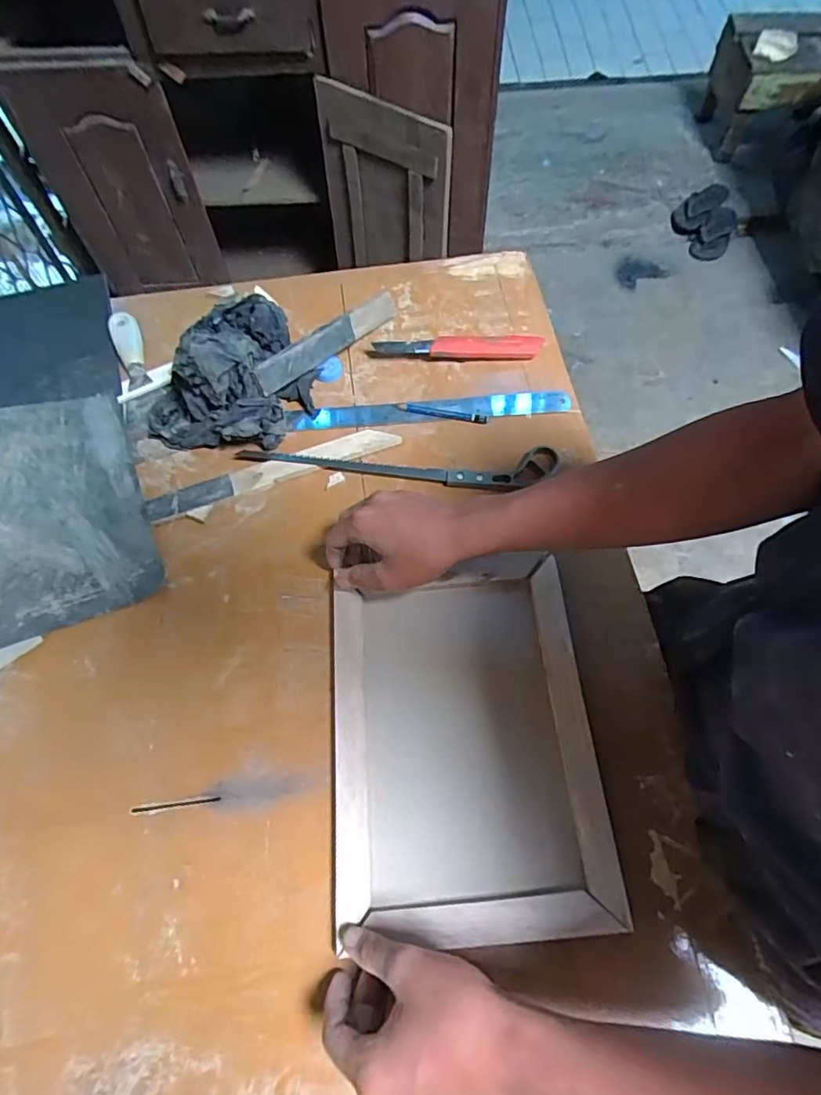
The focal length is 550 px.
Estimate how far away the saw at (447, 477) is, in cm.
57.0
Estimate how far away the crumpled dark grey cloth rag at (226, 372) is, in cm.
57.5
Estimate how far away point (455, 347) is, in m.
0.622
